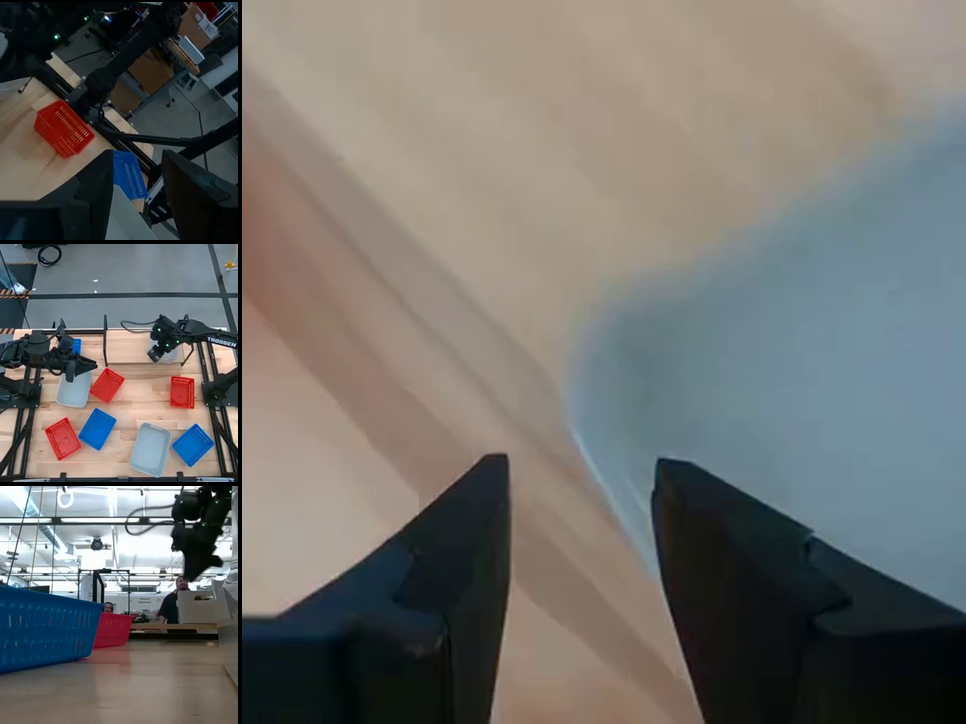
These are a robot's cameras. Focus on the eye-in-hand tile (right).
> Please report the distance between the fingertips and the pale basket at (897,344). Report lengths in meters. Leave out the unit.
0.155
